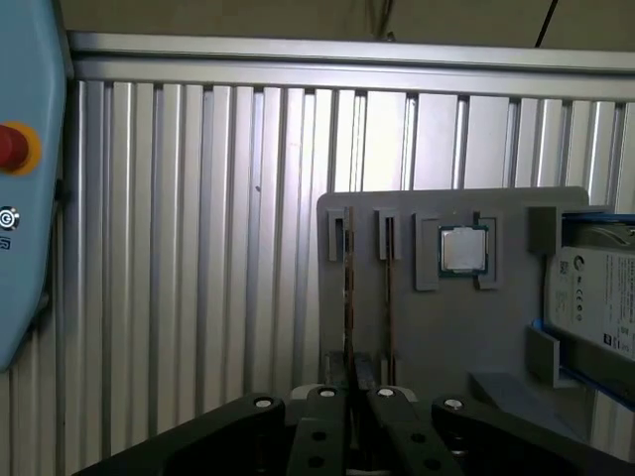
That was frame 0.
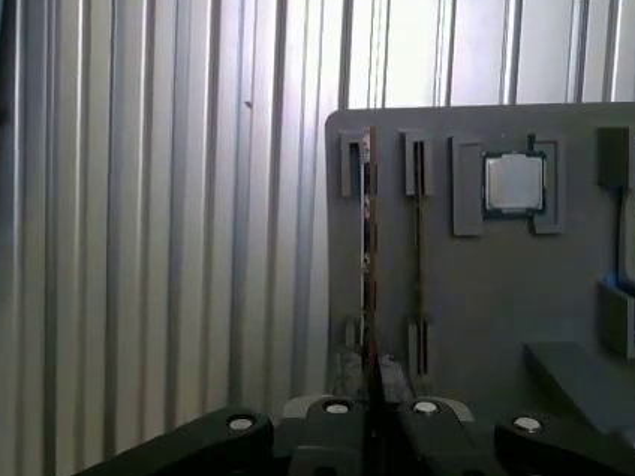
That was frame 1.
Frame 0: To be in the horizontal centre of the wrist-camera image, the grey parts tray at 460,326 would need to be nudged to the left.
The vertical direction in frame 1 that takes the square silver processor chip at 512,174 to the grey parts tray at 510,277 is down.
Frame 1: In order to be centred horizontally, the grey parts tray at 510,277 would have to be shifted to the left.
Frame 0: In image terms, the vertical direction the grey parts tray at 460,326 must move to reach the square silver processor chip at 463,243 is up.
